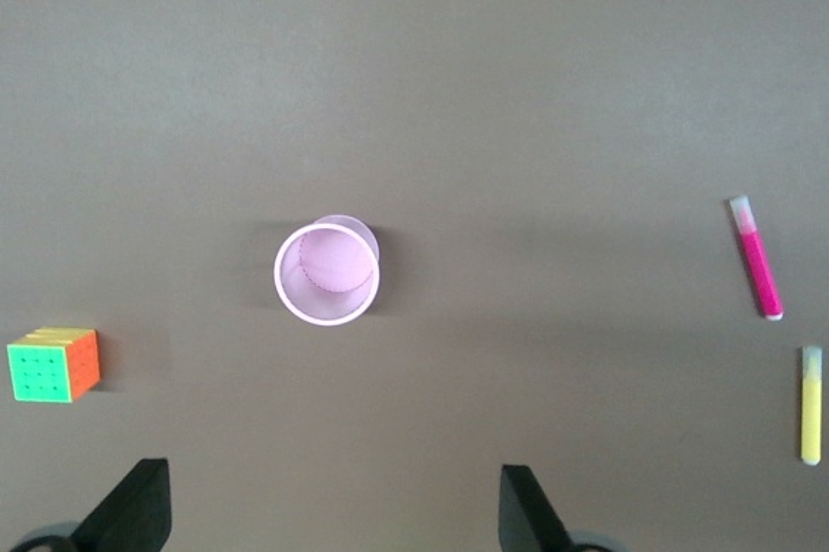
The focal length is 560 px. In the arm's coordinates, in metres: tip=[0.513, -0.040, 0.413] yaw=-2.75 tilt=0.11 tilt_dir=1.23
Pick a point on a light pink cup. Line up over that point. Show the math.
Light pink cup: at (326, 272)
Going straight down, the gripper lands at: (389, 279)
Gap right in the picture: about -0.063 m
Gap up in the picture: about 0.009 m
Picture right, in the arm's axes = (cos(yaw), sin(yaw)) = (cos(-2.75), sin(-2.75)) = (-0.924, -0.382)
Picture up, in the arm's axes = (-sin(yaw), cos(yaw)) = (0.382, -0.924)
Move = gap right * picture right + gap up * picture up = -0.063 * (-0.924, -0.382) + 0.009 * (0.382, -0.924) = (0.062, 0.016) m
Goal = tip + move = (0.513, -0.040) + (0.062, 0.016) = (0.575, -0.024) m
Length of the move = sqrt(0.062^2 + 0.016^2) = 0.064 m
Lined up before moving (within 0.02 m)? 0.064 >= 0.02, so no
